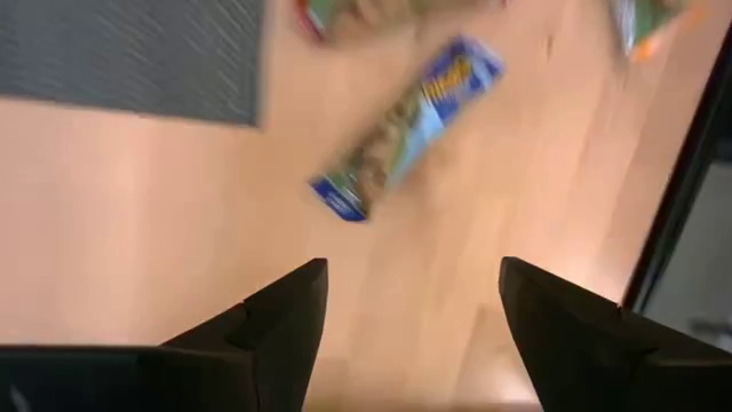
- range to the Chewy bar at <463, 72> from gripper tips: 152 millimeters
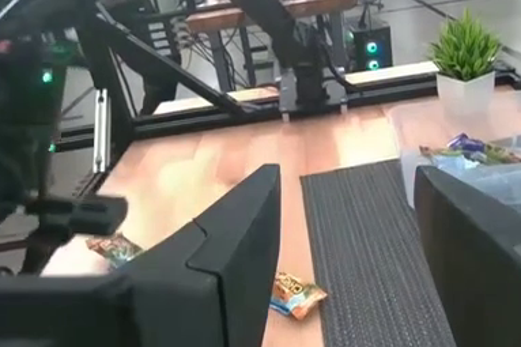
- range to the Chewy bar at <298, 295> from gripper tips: 333 millimeters
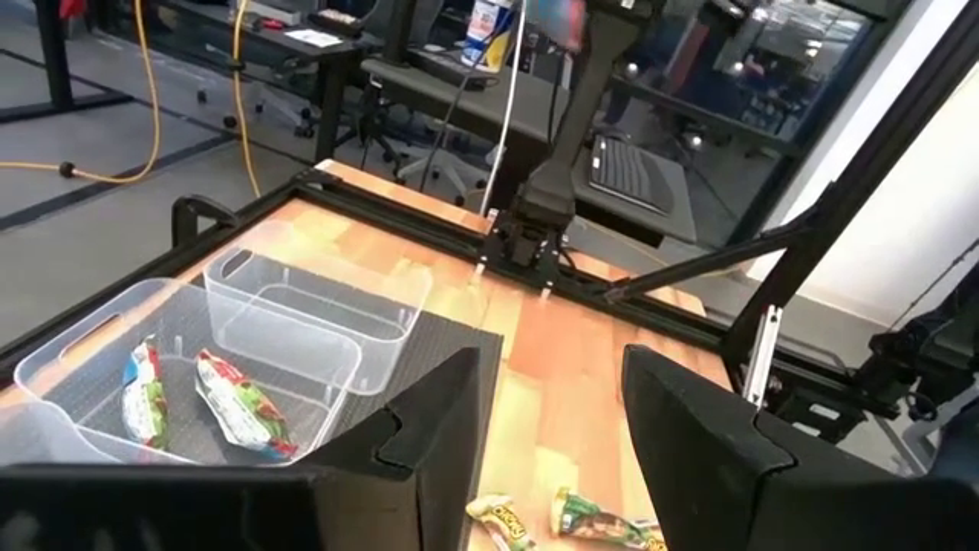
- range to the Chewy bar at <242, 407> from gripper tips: 359 millimeters
